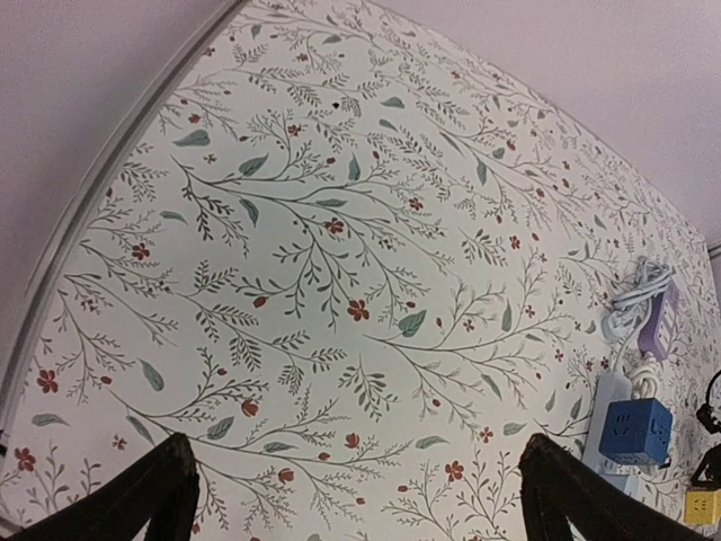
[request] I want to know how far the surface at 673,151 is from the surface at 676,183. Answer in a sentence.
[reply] The distance from the surface at 673,151 to the surface at 676,183 is 101mm.
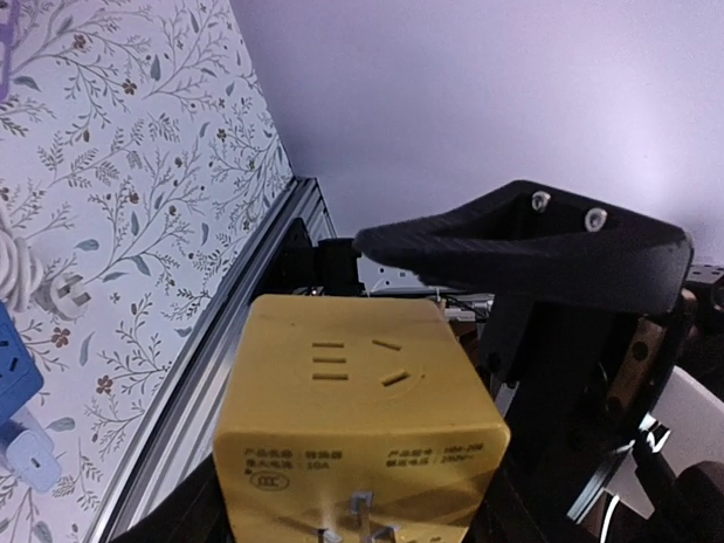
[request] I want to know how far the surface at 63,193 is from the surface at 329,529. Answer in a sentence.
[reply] The distance from the surface at 63,193 to the surface at 329,529 is 329mm.
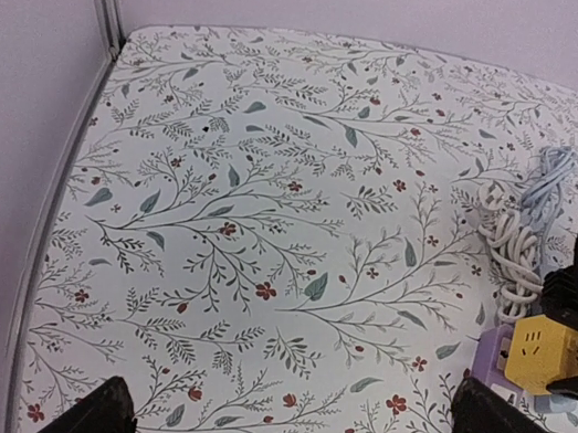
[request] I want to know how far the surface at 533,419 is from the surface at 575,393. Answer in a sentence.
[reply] The distance from the surface at 533,419 to the surface at 575,393 is 125mm.
